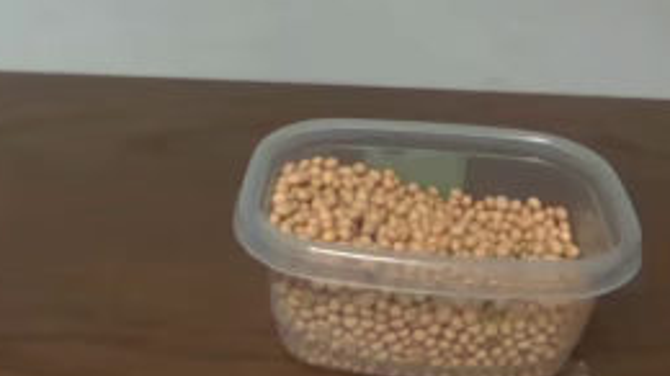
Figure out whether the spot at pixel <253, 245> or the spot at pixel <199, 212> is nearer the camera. The spot at pixel <253, 245>
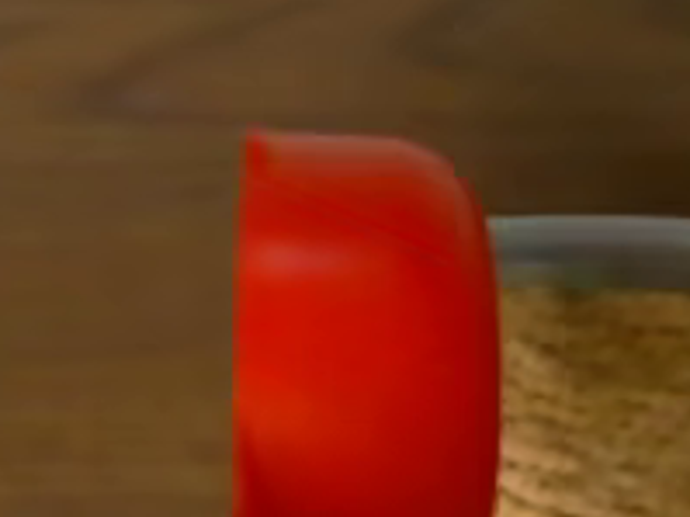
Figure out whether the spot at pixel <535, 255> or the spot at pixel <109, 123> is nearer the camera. The spot at pixel <535, 255>
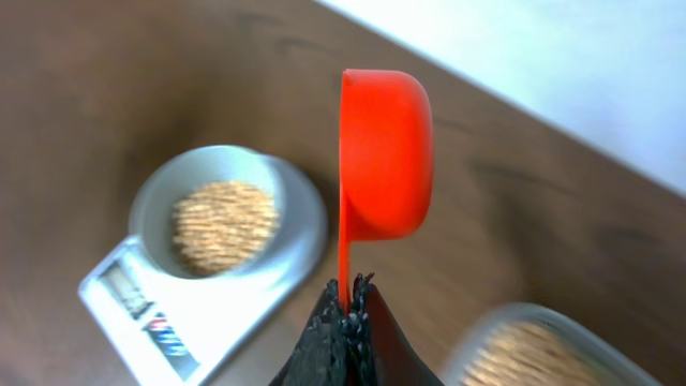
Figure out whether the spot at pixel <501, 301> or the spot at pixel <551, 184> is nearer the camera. The spot at pixel <501, 301>
